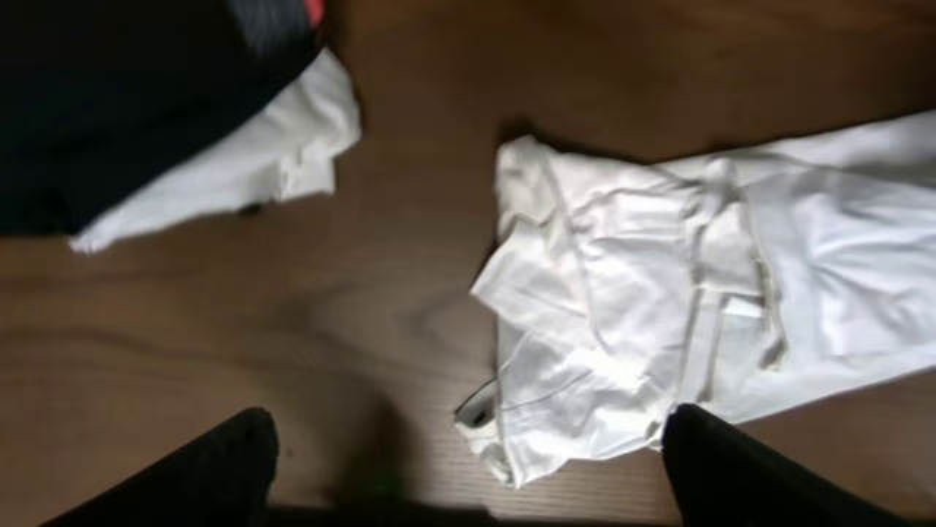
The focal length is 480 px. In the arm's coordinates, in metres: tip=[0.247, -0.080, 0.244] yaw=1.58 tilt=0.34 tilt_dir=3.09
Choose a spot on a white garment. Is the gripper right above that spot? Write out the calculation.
White garment: at (268, 163)
Where the gripper would land: (461, 268)
Gap right in the image ~ -0.120 m
Gap up in the image ~ 0.070 m
Image right, in the arm's axes = (cos(yaw), sin(yaw)) = (cos(1.58), sin(1.58)) = (-0.009, 1.000)
Image up, in the arm's axes = (-sin(yaw), cos(yaw)) = (-1.000, -0.009)
Move = gap right * image right + gap up * image up = -0.120 * (-0.009, 1.000) + 0.070 * (-1.000, -0.009) = (-0.069, -0.121) m
Target = tip + move = (0.247, -0.080) + (-0.069, -0.121) = (0.178, -0.201) m
Length of the move = sqrt((-0.069)**2 + (-0.121)**2) = 0.139 m
Lined up (within 0.02 m)? 0.139 >= 0.02, so no
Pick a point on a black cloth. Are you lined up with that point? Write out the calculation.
Black cloth: at (138, 78)
Where the gripper would land: (461, 268)
Gap right in the image ~ -0.162 m
Gap up in the image ~ 0.106 m
Image right, in the arm's axes = (cos(yaw), sin(yaw)) = (cos(1.58), sin(1.58)) = (-0.009, 1.000)
Image up, in the arm's axes = (-sin(yaw), cos(yaw)) = (-1.000, -0.009)
Move = gap right * image right + gap up * image up = -0.162 * (-0.009, 1.000) + 0.106 * (-1.000, -0.009) = (-0.105, -0.163) m
Target = tip + move = (0.247, -0.080) + (-0.105, -0.163) = (0.142, -0.243) m
Length of the move = sqrt((-0.105)**2 + (-0.163)**2) = 0.194 m
Lined up (within 0.02 m)? 0.194 >= 0.02, so no
